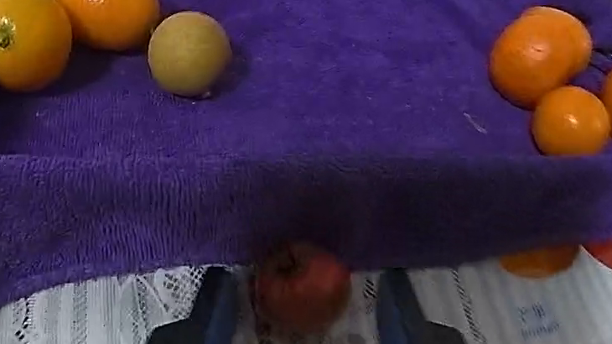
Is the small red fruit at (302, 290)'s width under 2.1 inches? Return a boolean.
True
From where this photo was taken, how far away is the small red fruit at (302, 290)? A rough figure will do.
About 0.12 metres
